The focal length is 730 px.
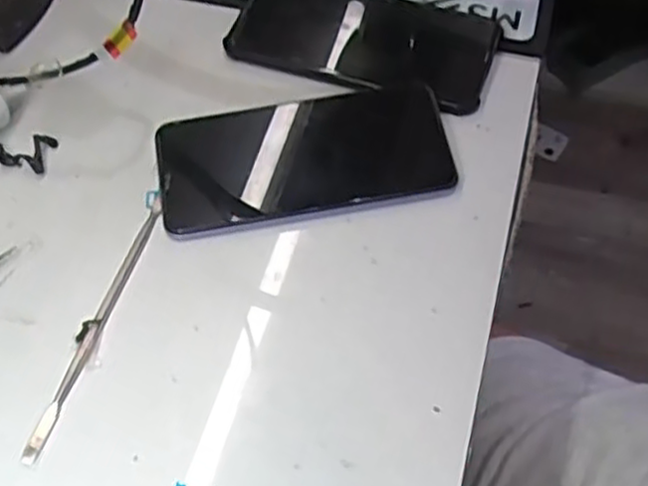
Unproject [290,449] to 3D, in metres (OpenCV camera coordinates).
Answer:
(-0.016, 0.095, 0.335)

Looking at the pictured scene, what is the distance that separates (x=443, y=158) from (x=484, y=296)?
8.3 centimetres

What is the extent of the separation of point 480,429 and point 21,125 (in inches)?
14.91

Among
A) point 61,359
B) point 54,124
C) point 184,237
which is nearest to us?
point 61,359

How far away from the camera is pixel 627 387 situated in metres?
0.529

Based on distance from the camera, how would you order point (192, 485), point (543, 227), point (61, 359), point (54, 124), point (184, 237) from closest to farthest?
point (192, 485) < point (61, 359) < point (184, 237) < point (54, 124) < point (543, 227)

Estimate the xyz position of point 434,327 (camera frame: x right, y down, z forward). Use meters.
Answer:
(0.056, 0.042, 0.368)

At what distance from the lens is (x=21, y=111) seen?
17.75 inches

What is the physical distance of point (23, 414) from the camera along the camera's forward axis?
345 mm

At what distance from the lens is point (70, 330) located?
368 millimetres

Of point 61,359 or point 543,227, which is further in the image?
point 543,227

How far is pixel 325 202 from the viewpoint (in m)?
0.407

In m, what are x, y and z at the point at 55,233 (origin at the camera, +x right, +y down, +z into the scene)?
(-0.149, -0.005, 0.403)

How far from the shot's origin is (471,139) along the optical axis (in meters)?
0.430

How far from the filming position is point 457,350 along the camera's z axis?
36.1 centimetres

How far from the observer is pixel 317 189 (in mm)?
408

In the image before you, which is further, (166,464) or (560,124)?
(560,124)

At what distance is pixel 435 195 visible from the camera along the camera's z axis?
402mm

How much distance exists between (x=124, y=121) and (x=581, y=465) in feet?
1.212

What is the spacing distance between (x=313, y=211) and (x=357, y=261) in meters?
0.038

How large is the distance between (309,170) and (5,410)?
0.648ft

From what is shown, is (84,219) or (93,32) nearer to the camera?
(84,219)

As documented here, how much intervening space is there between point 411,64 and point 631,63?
1191 mm
